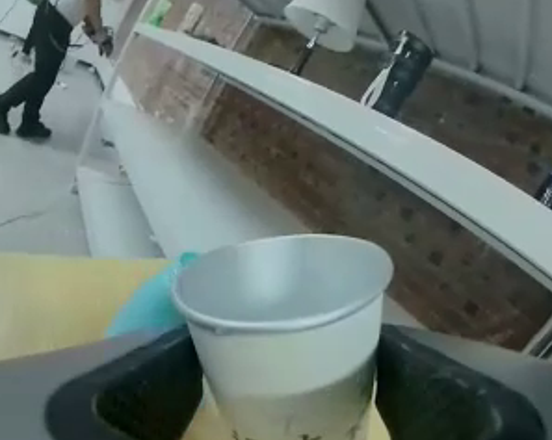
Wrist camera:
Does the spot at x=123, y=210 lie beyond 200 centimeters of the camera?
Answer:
no
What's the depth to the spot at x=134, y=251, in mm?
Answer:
1161
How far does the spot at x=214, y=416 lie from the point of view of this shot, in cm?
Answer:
21.7
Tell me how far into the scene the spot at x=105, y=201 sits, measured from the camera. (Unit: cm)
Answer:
132.8
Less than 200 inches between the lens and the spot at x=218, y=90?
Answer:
yes
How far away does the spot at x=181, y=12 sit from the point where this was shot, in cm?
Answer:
232.9
